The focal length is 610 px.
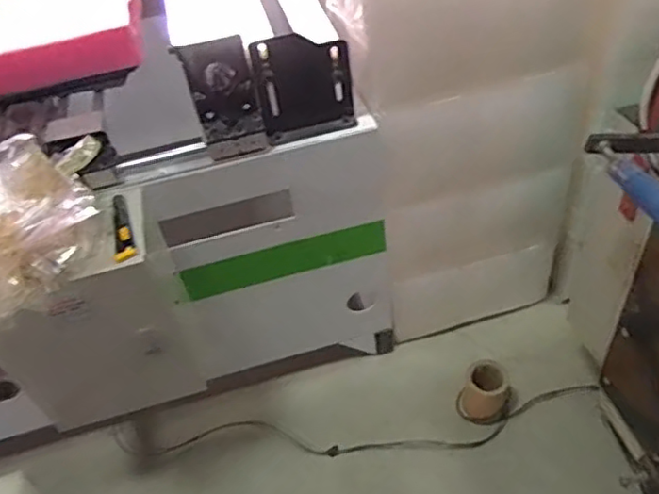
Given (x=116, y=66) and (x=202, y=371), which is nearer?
(x=116, y=66)

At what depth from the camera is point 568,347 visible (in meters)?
1.648

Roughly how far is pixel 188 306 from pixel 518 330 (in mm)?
916

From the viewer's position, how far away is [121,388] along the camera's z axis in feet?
4.024

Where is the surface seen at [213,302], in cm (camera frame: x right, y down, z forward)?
(-25.1, 12.0, 133.1)

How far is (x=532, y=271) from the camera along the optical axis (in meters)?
1.601

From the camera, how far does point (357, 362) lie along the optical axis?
1659 mm

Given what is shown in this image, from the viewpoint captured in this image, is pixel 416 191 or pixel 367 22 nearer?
pixel 367 22

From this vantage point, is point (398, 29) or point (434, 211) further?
point (434, 211)

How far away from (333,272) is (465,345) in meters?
0.523

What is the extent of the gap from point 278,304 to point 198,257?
236mm

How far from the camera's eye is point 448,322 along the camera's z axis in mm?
1663

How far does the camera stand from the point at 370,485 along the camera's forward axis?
1.402 meters

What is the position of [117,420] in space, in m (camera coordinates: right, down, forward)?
(-0.566, 0.465, 1.647)

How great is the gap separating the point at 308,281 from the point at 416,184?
337 millimetres

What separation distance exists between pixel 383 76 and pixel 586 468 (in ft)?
3.096

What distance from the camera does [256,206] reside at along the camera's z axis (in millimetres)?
1249

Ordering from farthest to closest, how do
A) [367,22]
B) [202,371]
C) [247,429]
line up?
[247,429] > [202,371] > [367,22]

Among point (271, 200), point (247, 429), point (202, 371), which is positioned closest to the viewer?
point (271, 200)

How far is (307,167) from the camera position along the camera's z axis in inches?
47.80

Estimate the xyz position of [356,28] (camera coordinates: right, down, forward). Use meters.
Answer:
(0.049, -0.389, 1.082)

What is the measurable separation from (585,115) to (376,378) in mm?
879

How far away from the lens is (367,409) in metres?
1.712
